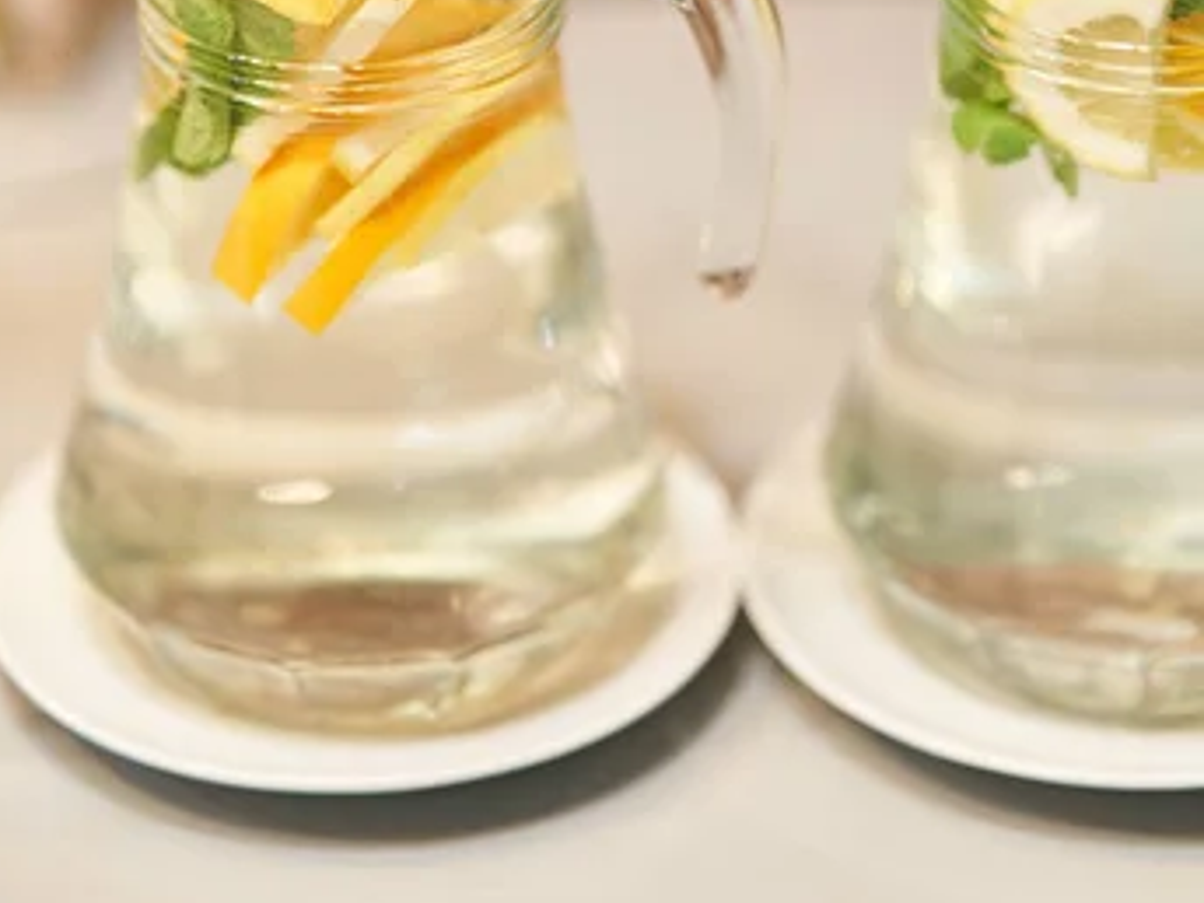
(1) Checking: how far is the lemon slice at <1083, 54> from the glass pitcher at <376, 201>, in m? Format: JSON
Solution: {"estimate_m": 0.147}
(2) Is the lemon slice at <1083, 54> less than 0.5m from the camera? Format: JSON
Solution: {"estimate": false}
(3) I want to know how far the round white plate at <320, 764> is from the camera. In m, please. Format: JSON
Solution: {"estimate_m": 1.019}
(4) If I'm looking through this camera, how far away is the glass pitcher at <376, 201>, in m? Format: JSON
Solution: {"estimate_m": 0.999}
